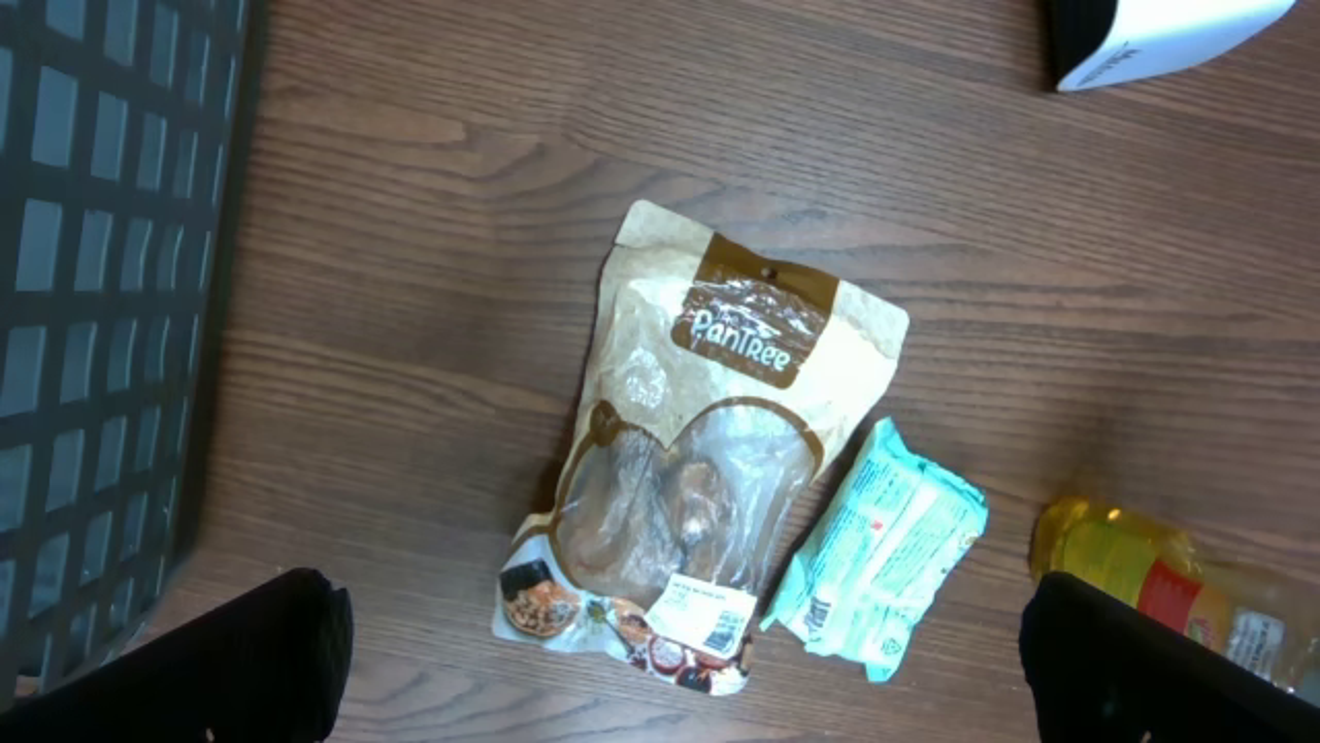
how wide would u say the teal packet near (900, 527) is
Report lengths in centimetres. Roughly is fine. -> 7
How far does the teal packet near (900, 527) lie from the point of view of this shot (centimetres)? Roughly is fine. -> 34
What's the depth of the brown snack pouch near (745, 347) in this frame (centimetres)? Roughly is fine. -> 34
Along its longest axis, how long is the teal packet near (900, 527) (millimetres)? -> 116
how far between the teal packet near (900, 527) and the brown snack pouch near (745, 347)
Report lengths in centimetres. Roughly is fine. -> 12
